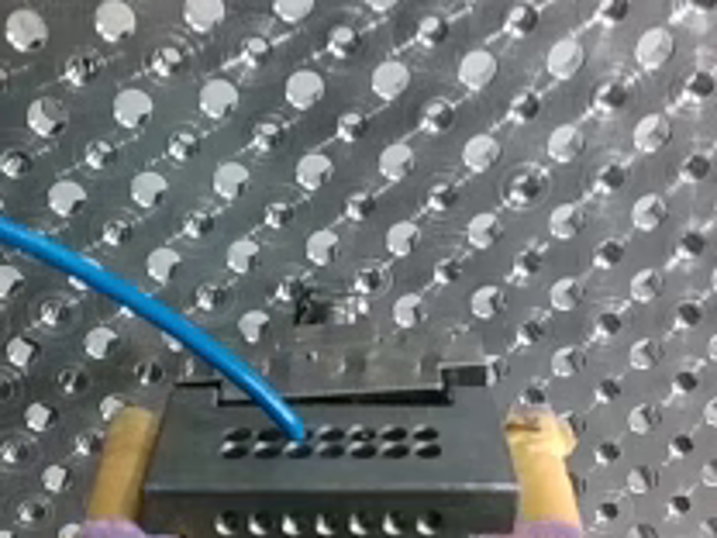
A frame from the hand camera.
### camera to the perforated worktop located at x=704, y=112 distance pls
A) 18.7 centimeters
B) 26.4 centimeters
B

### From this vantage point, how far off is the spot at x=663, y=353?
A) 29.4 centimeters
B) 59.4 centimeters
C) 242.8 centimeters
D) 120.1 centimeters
A

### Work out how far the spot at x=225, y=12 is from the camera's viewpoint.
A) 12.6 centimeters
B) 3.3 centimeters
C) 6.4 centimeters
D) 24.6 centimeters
D

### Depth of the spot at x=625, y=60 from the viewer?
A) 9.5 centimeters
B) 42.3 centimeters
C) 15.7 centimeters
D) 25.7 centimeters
D

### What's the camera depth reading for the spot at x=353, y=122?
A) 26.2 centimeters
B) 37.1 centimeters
A

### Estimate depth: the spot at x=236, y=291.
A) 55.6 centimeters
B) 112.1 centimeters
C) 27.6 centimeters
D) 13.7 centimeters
C

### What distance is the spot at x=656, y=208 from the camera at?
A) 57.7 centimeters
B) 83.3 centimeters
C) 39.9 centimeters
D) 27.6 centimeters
D

